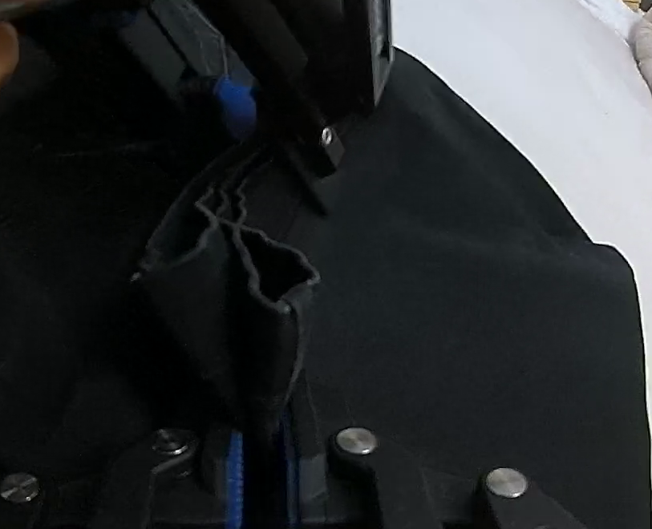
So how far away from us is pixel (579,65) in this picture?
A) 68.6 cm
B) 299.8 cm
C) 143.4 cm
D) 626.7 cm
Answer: A
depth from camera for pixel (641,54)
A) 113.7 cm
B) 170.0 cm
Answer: A
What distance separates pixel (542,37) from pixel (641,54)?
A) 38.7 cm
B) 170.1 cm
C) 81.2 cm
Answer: C
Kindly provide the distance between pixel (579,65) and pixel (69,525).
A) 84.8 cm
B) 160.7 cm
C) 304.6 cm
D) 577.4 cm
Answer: A
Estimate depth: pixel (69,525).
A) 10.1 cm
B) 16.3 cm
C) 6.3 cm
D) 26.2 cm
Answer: C
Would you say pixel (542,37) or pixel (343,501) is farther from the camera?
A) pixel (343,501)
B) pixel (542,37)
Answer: B
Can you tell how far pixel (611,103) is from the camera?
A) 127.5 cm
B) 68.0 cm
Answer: B
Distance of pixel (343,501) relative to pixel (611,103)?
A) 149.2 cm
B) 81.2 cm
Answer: B
